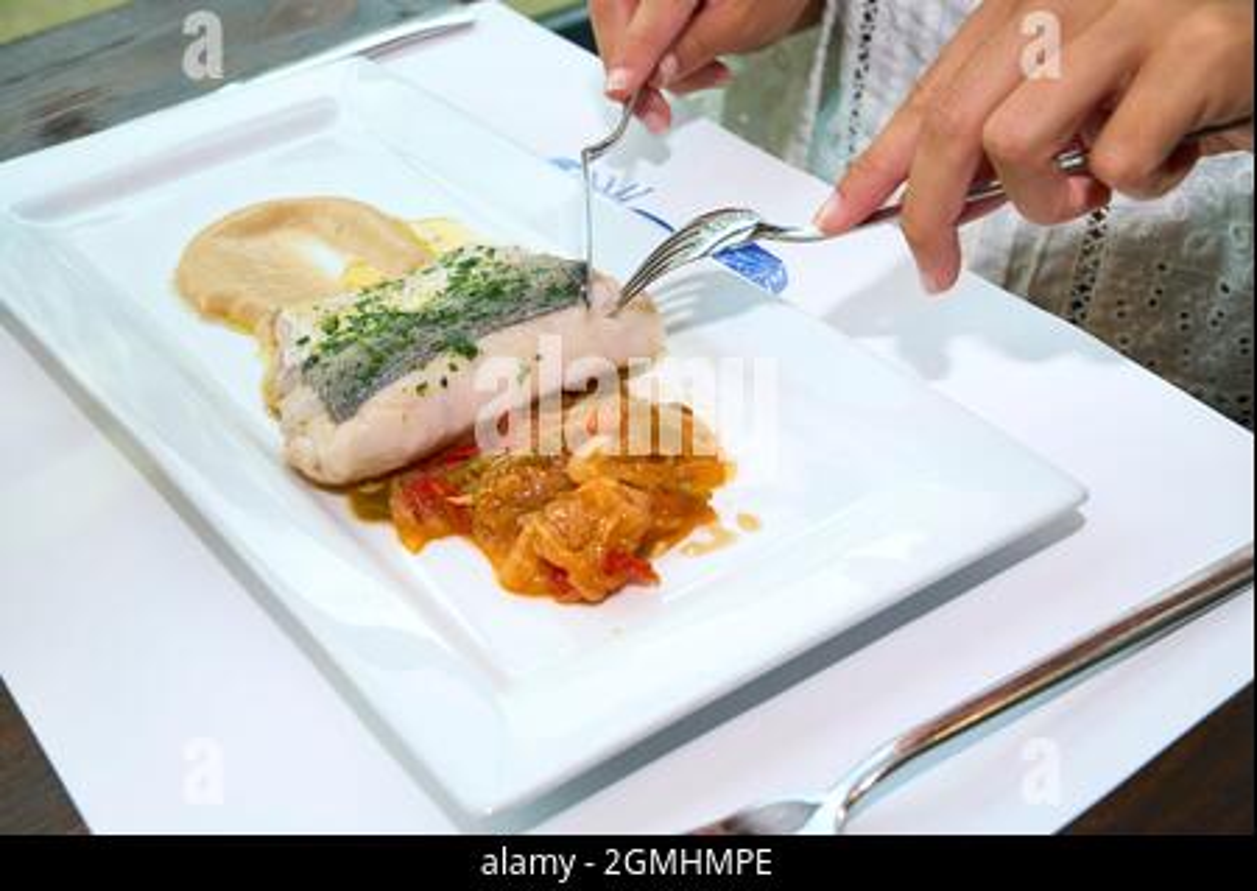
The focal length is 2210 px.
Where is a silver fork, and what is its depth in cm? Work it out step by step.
Position in the image: (758, 230)
Endpoints: (624, 286), (1250, 124)
Span in the image = sqrt((1250 - 624)^2 + (286 - 124)^2) = 647 px
Real span: about 18.4 cm
Depth = focal length * real span / span in the image = 2210 * 18.4 / 647 = 62.9 cm
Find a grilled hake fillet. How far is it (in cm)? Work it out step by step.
Position in the image: (434, 356)
Endpoints: (275, 409), (646, 300)
Span in the image = sqrt((646 - 275)^2 + (409 - 300)^2) = 387 px
Real span: about 10.5 cm
Depth = focal length * real span / span in the image = 2210 * 10.5 / 387 = 60.0 cm
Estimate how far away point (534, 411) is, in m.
0.61
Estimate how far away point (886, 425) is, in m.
0.58
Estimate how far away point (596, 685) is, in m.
0.51
